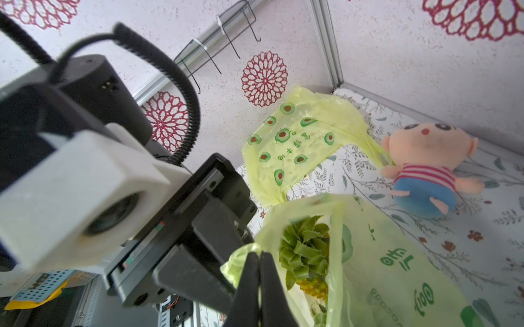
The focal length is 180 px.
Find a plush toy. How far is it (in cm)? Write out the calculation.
Location: (428, 149)
Opposite edges: (424, 123), (437, 216)
Size in the image = √((437 - 424)² + (216 - 123)²) = 94 px
Real size ≈ 15.5 cm
Depth = focal length · real size / size in the image = 180 · 15.5 / 94 = 29.7 cm
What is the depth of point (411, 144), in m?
0.343
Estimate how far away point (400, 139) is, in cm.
36.2
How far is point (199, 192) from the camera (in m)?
0.125
